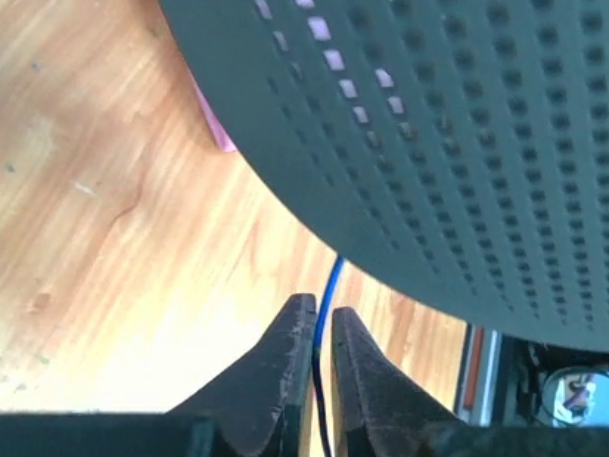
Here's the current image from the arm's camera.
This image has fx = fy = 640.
Where along the depth axis is the point at x=123, y=22, counting from the camera?
29.7 cm

camera to the dark grey perforated spool at x=574, y=98 longer than camera to the point at x=158, y=310? True or false?
false

From the viewpoint of this shot, is the point at x=142, y=401 under 42 cm away? True or false?
true

